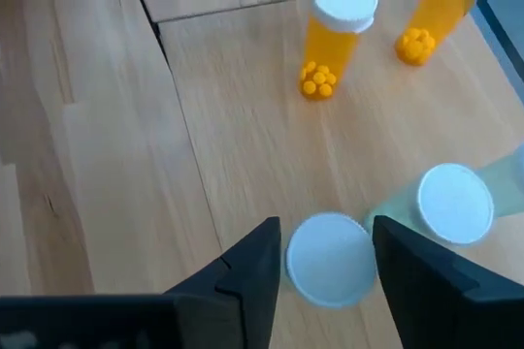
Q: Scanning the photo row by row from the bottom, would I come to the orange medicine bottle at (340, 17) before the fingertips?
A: No.
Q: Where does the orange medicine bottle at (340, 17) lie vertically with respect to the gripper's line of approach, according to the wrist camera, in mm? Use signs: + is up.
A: 70
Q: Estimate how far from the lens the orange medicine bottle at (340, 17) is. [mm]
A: 117
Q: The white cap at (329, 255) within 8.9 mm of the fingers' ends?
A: No.
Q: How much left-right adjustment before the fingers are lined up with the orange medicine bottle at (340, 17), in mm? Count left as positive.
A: -3
